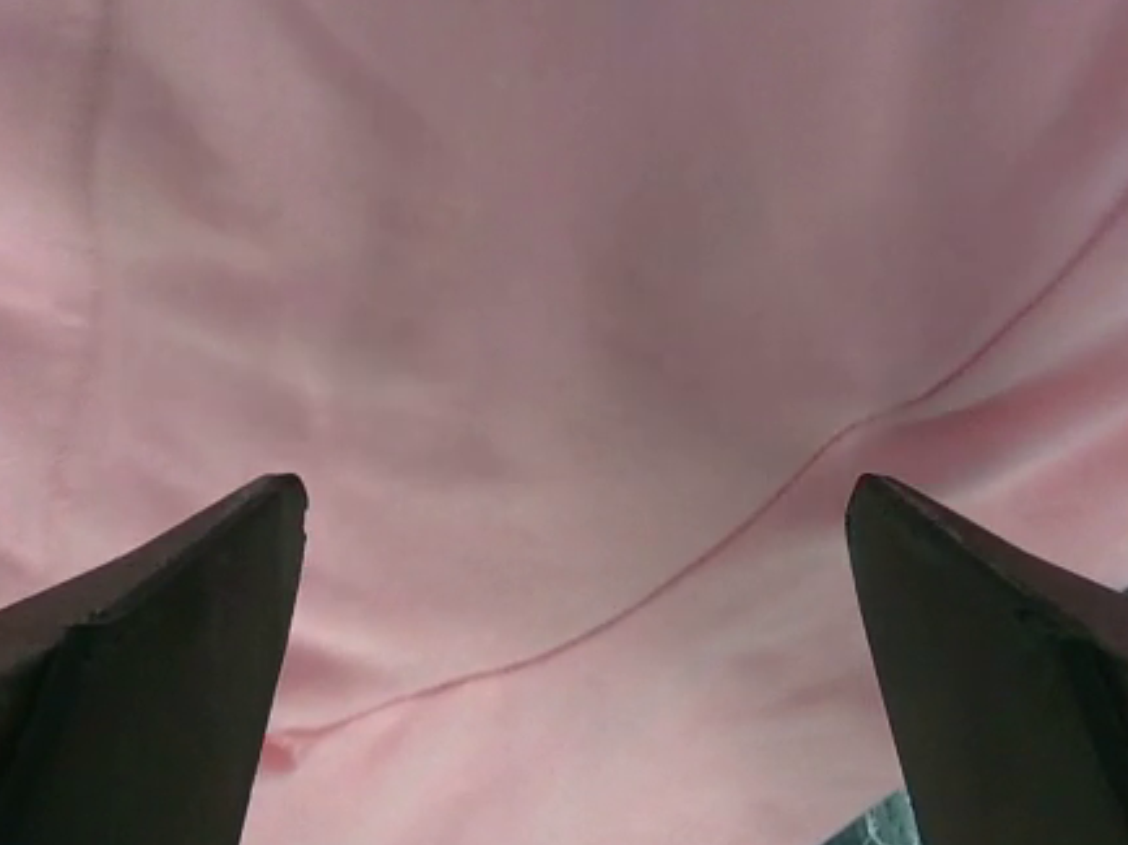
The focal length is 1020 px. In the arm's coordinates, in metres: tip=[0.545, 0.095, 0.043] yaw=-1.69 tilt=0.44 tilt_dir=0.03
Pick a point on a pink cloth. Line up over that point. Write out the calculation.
Pink cloth: at (588, 149)
Where the gripper would land: (584, 416)
Offset right in the image ≈ 0.001 m
Offset up in the image ≈ 0.045 m
Image right, in the arm's axes = (cos(yaw), sin(yaw)) = (cos(-1.69), sin(-1.69)) = (-0.119, -0.993)
Image up, in the arm's axes = (-sin(yaw), cos(yaw)) = (0.993, -0.119)
Move = offset right * image right + offset up * image up = 0.001 * (-0.119, -0.993) + 0.045 * (0.993, -0.119) = (0.045, -0.006) m
New position = tip + move = (0.545, 0.095) + (0.045, -0.006) = (0.590, 0.089) m
Length of the move = sqrt(0.045^2 + (-0.006)^2) = 0.045 m
Lined up before moving (within 0.02 m)? 0.045 >= 0.02, so no
